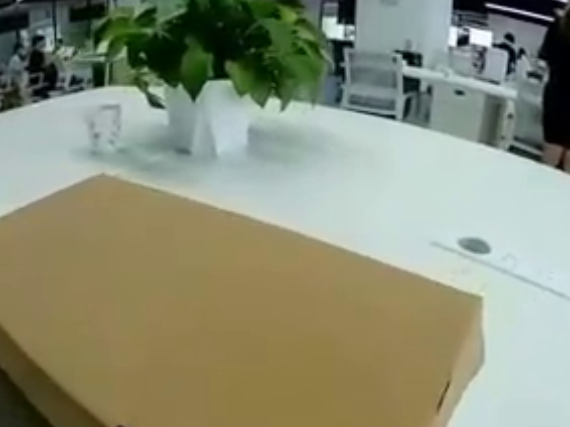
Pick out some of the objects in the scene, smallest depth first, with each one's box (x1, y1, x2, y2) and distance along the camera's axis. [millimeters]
- clear glass cup: [87, 103, 121, 155], 685 mm
- white desk: [403, 66, 518, 149], 2546 mm
- white office chair: [340, 48, 415, 121], 2894 mm

